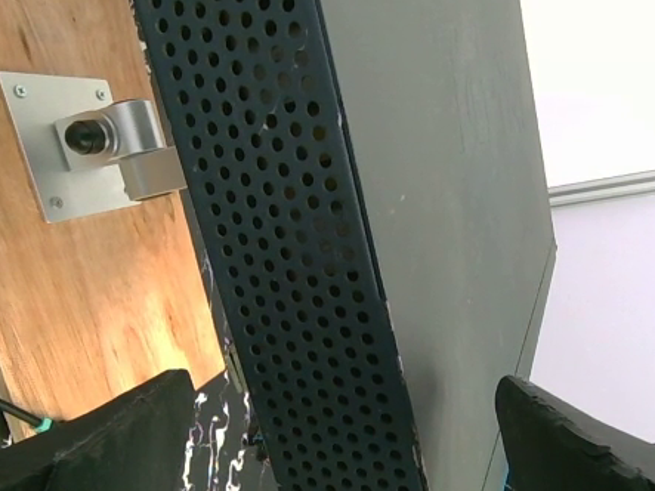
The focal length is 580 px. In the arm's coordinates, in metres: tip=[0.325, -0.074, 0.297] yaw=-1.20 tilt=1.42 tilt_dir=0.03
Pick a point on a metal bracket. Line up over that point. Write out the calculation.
Metal bracket: at (98, 156)
Spot straight below the gripper: (343, 387)
Error right in the image ~ 0.109 m, ignoring height (the point only appears left of the landing spot because of the viewpoint)
Error up in the image ~ 0.201 m
Image right, in the arm's axes = (cos(yaw), sin(yaw)) = (cos(-1.20), sin(-1.20)) = (0.362, -0.932)
Image up, in the arm's axes = (-sin(yaw), cos(yaw)) = (0.932, 0.362)
Move = error right * image right + error up * image up = 0.109 * (0.362, -0.932) + 0.201 * (0.932, 0.362) = (0.227, -0.029) m
Goal = tip + move = (0.325, -0.074) + (0.227, -0.029) = (0.552, -0.103) m
Length of the move = sqrt(0.227**2 + (-0.029)**2) = 0.229 m
Lined up before moving (within 0.02 m)? 0.229 >= 0.02, so no
